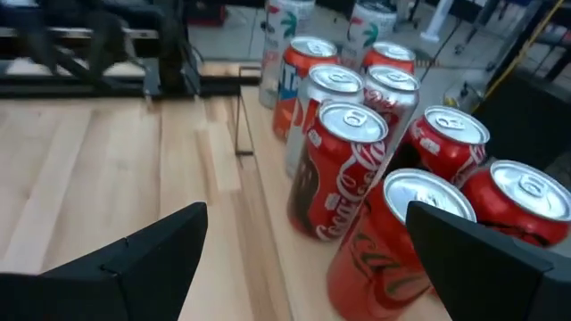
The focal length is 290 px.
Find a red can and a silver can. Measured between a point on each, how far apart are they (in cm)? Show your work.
Red can: at (310, 50), depth: about 32.1 cm
Silver can: at (334, 84), depth: about 26.8 cm
Difference across the image: about 5.5 cm
Depth difference = 32.1 - 26.8 = 5.3 cm
Total distance = sqrt(difference across the image^2 + depth difference^2) = sqrt(5.5^2 + 5.3^2) = 7.6 cm
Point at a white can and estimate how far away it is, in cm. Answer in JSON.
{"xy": [288, 23], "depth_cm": 35.5}
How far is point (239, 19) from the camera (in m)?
3.295
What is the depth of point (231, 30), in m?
2.994
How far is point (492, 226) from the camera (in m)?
0.193
